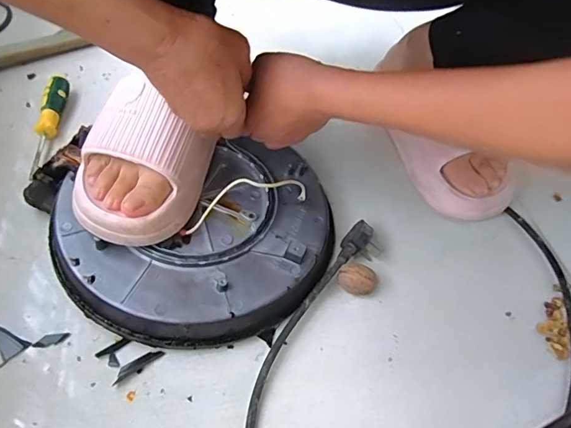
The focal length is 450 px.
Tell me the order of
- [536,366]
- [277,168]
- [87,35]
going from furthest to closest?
[277,168] > [536,366] > [87,35]

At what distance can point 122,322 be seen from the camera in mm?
365

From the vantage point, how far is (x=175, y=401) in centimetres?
35.4

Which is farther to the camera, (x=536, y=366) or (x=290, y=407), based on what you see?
(x=536, y=366)

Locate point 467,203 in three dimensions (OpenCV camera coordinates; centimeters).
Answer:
(19.4, -1.2, 49.3)

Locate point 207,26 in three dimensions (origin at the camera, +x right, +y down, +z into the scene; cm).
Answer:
(-5.2, -12.4, 29.2)

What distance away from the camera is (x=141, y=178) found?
0.384 meters

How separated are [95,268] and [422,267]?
0.316 metres

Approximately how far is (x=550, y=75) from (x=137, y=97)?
31.2 centimetres

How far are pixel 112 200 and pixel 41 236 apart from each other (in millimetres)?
131

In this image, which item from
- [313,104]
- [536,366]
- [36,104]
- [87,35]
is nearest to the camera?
[87,35]

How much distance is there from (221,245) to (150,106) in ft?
0.458

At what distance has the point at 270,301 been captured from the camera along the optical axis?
381mm

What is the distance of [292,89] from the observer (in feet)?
1.112

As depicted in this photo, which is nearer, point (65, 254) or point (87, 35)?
point (87, 35)

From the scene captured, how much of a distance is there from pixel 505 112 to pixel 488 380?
250mm

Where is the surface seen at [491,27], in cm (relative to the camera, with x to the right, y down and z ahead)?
(19.7, -17.9, 44.6)

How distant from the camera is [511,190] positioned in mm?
508

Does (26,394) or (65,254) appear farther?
(65,254)

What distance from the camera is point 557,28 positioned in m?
0.409

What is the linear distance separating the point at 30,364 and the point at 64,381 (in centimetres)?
3.5

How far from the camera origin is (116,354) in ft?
1.217

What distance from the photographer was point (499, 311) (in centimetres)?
44.3
